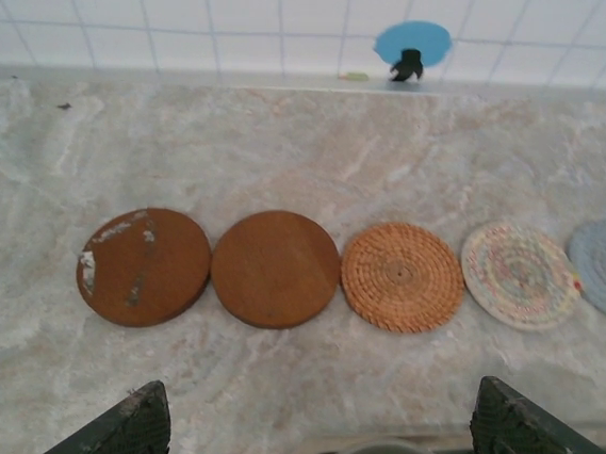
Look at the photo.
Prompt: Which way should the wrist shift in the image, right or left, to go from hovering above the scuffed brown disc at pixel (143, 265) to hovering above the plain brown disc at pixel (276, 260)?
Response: right

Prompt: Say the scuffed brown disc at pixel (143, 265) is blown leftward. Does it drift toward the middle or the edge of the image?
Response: the edge

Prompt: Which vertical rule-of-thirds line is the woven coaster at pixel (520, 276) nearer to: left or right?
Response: right

